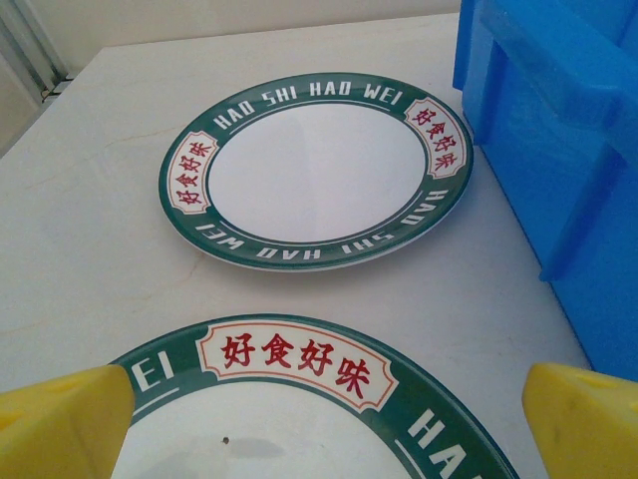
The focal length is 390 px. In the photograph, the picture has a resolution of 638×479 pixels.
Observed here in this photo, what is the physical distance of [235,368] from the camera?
152 millimetres

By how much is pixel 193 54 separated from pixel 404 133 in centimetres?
24.9

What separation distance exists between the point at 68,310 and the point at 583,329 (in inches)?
8.92

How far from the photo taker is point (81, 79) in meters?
0.37

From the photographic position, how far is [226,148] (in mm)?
257

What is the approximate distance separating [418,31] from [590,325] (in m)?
0.32

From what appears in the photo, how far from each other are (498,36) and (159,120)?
24.9cm

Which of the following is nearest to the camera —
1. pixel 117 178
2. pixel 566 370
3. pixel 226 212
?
pixel 566 370

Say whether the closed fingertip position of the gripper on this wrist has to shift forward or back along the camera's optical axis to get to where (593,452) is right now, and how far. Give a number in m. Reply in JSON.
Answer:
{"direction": "back", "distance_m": 0.023}

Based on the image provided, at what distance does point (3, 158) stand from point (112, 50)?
0.19 metres

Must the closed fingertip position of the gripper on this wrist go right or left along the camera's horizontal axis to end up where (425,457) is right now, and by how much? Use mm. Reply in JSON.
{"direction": "right", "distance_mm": 32}

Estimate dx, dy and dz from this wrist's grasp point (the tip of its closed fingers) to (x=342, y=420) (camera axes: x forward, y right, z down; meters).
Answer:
(0.044, 0.006, 0.029)

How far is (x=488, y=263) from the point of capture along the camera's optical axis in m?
0.18

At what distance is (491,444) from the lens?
4.77 inches

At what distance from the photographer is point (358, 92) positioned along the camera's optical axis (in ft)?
0.91

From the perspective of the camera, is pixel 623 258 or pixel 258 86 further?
pixel 258 86

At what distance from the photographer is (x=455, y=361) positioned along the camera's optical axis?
0.15 metres

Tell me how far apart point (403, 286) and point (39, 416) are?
143mm

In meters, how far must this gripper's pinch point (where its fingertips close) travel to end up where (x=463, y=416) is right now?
0.06

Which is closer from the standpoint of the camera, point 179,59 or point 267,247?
point 267,247

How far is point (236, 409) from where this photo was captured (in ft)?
0.48

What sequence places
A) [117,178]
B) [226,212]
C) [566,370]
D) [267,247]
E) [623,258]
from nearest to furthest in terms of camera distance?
[566,370] → [623,258] → [267,247] → [226,212] → [117,178]

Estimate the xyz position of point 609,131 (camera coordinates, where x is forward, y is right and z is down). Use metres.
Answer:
(0.104, 0.078, -0.029)

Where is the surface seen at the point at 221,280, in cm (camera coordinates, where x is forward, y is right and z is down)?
(19.3, -4.8, 2.1)

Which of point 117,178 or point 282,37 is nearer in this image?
point 117,178

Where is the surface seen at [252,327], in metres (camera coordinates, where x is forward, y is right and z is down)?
(0.155, -0.026, 0.035)

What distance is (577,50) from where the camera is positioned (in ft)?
0.38
